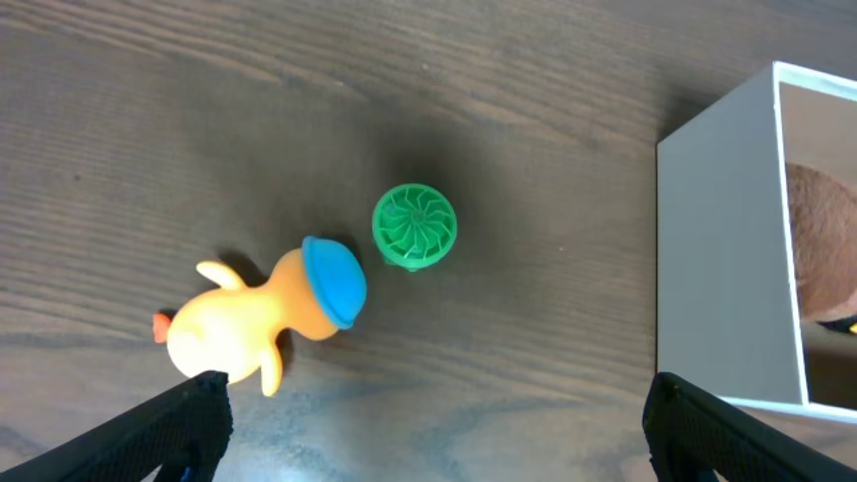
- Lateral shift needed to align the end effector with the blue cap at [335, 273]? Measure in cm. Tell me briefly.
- About 5.0 centimeters to the left.
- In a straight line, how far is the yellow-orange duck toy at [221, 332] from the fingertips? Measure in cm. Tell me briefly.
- Roughly 15.3 centimeters.
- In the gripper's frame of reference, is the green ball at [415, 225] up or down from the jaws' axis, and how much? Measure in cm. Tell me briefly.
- Move 3.4 centimeters down.
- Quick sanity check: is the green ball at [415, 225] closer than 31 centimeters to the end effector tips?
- Yes
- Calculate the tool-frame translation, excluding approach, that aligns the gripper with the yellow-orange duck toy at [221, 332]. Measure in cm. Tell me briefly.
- Move 10.1 centimeters to the left and 6.0 centimeters down.
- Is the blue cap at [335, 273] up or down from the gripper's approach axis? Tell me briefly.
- It's down.
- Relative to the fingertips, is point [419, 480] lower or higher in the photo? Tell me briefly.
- Point [419, 480] is lower in the photo.
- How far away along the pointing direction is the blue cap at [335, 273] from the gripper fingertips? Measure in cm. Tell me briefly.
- 12.8 centimeters.
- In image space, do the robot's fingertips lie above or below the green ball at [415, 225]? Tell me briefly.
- In the frame, the robot's fingertips are below the green ball at [415, 225].
